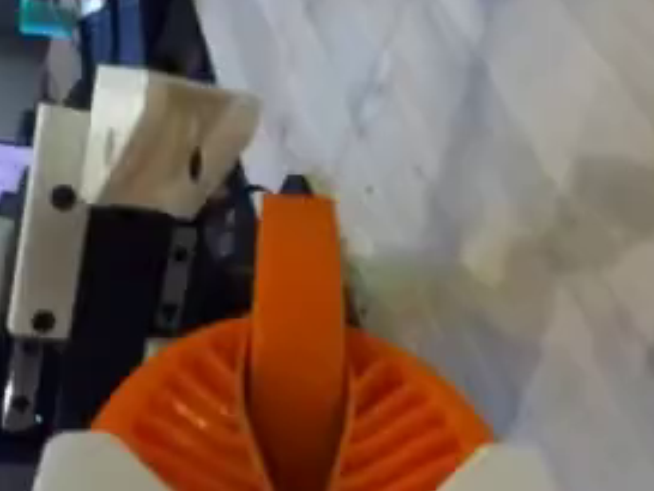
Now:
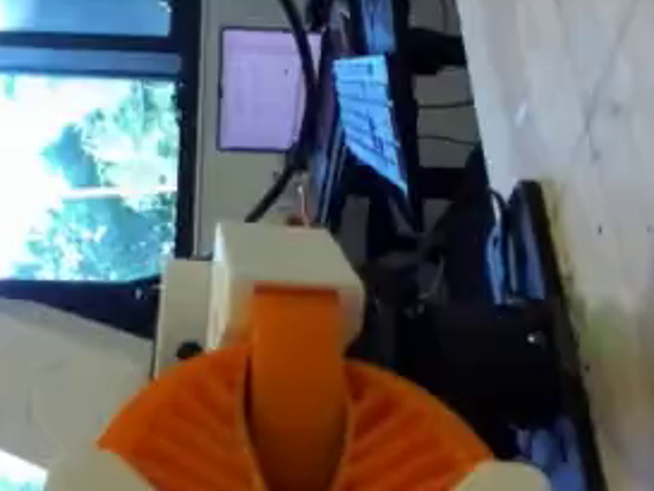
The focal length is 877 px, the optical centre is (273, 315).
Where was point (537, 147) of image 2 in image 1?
[303, 143]
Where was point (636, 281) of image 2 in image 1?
[410, 220]
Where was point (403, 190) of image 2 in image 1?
hidden
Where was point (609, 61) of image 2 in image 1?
[371, 57]
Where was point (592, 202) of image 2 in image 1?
[361, 173]
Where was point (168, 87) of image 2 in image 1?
out of view
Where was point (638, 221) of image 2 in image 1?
[407, 171]
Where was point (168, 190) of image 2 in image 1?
out of view
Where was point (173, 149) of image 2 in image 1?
out of view
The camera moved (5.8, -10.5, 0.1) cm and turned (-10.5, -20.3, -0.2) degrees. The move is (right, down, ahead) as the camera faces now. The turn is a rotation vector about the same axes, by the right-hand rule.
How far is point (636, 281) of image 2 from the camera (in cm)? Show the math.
Match in image 1: (410, 220)
Lens distortion: small
Without the rotation = (410, 220) rotated by (10.5, 20.3, 0.2) degrees = (778, 27)
Disparity in y = 27 - 281 = -254 px
Pixels from centre = 27 - 315 = -288 px
Depth = (focal length × move down - pixels from centre × move ahead) / disparity = (877 × (-10.5) - (-288) × 0.1) / (-254) = (-9208.5 - (-28.8)) / (-254) = -9179.7 / (-254) = 36.1 cm
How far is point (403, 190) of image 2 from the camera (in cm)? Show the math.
Match in image 1: hidden, so can't triangulate
Estimated depth ≈ 79.9 cm
